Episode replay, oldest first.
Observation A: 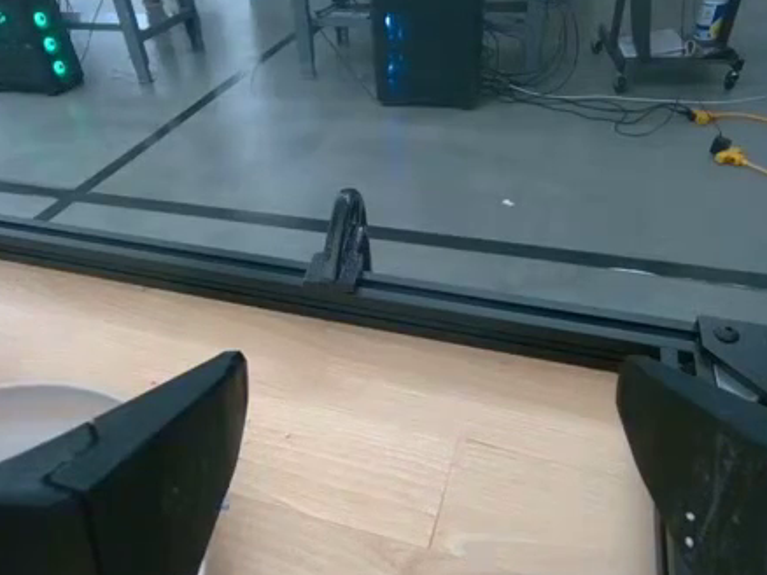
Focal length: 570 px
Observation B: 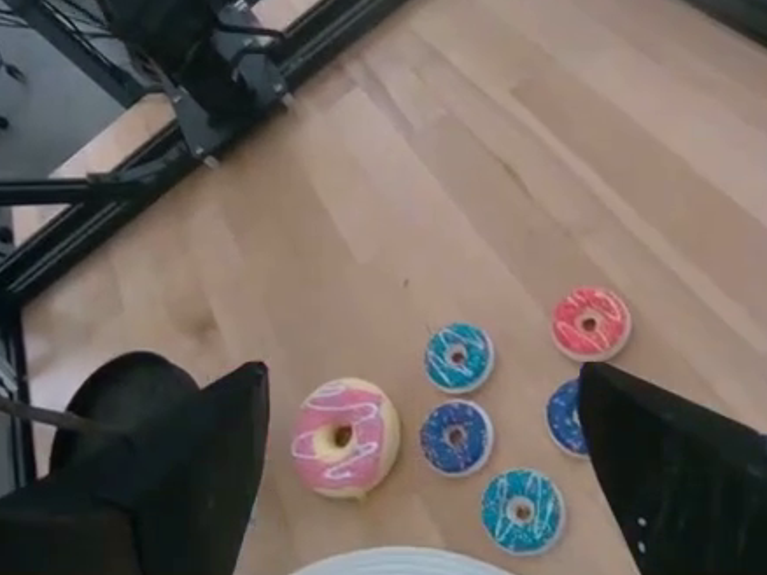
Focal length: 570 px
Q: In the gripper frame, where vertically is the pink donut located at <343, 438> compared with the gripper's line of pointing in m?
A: down 0.18 meters
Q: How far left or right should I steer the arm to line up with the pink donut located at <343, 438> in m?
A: left 0.04 meters
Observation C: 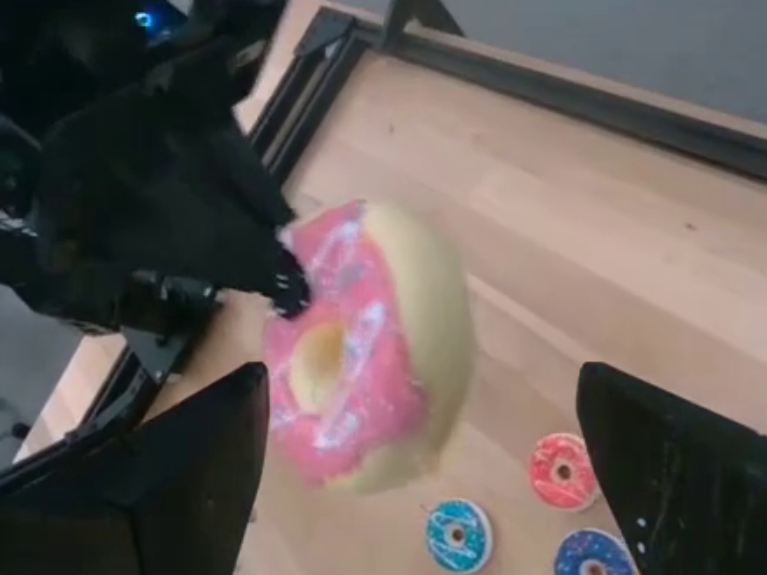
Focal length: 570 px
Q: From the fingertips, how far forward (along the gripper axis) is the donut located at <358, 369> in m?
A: around 0.02 meters
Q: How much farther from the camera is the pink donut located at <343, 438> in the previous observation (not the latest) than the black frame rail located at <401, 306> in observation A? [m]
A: 0.13 meters
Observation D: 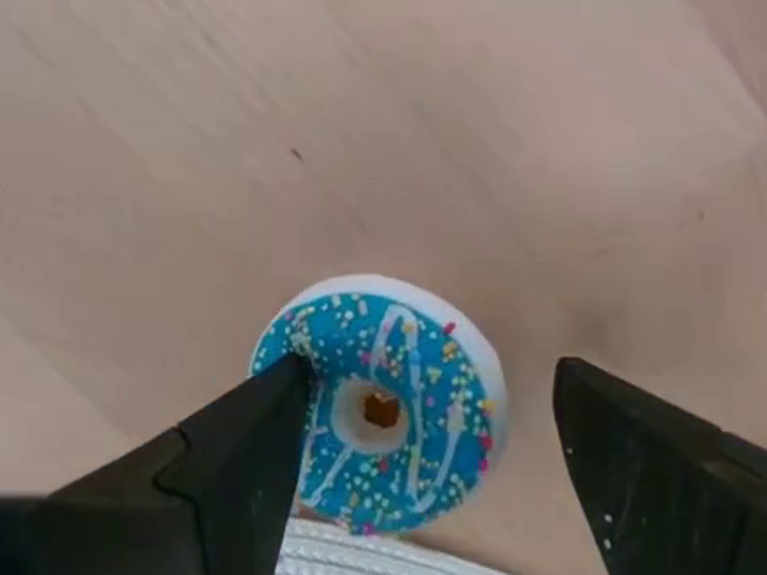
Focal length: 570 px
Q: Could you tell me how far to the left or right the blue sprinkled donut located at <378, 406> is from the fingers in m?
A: left 0.01 meters
